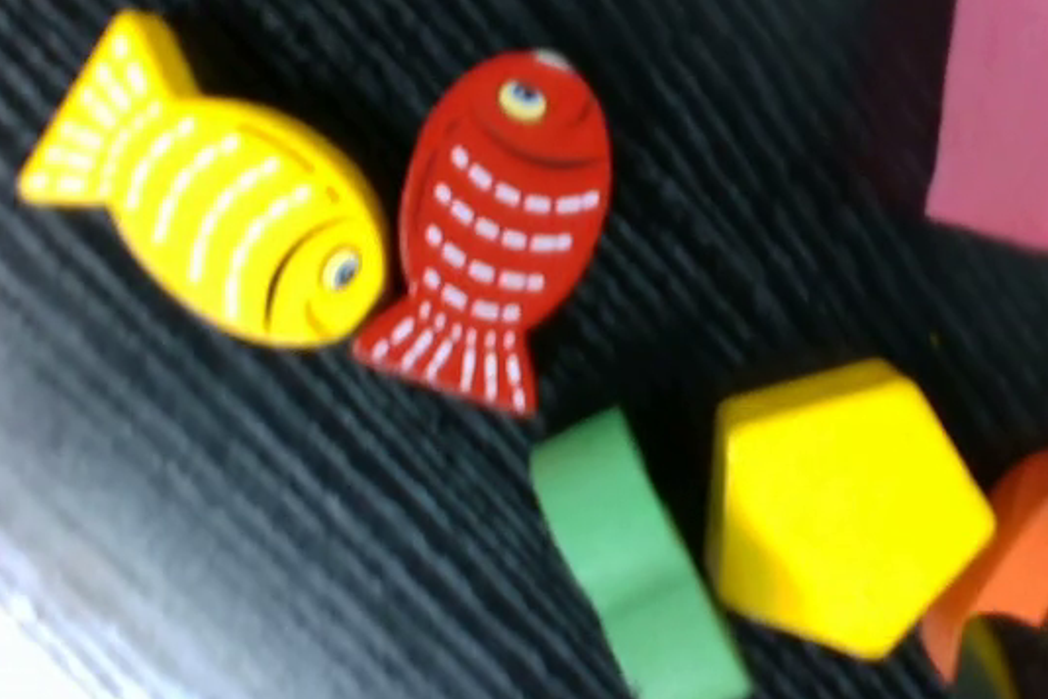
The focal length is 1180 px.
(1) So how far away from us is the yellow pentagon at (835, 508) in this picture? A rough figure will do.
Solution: The yellow pentagon at (835, 508) is at a depth of 14cm.
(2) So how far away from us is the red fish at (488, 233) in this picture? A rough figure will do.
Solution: The red fish at (488, 233) is at a depth of 14cm.
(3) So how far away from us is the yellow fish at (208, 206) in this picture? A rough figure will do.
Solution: The yellow fish at (208, 206) is at a depth of 14cm.
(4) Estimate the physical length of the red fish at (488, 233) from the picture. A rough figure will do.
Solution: Taking its longest dimension, the red fish at (488, 233) measures about 4cm.
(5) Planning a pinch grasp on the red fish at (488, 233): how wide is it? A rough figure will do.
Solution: The red fish at (488, 233) measures 2cm across.
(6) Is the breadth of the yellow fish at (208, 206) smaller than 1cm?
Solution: no
